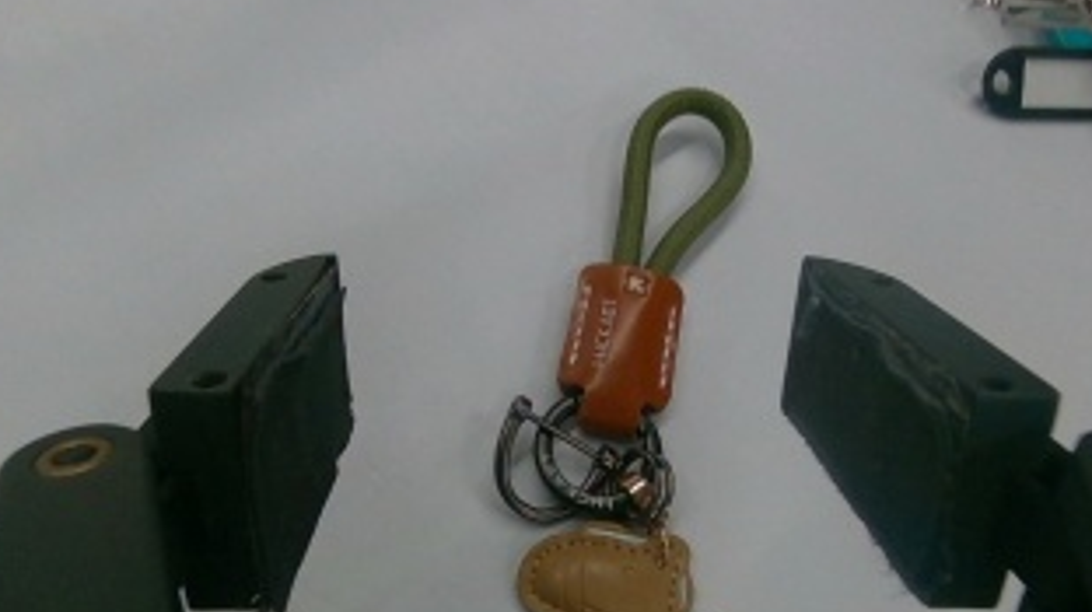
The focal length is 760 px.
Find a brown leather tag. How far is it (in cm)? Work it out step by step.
Pixel: (617, 365)
Opposite edges: (608, 435), (630, 266)
Size in pixels = √((630 - 608)² + (435 - 266)²) = 170 px
Physical size ≈ 4.0 cm
Distance = focal length × physical size / size in pixels = 760 × 4.0 / 170 = 17.9 cm
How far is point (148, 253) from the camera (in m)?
0.184
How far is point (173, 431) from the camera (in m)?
0.073
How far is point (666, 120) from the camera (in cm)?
21.2
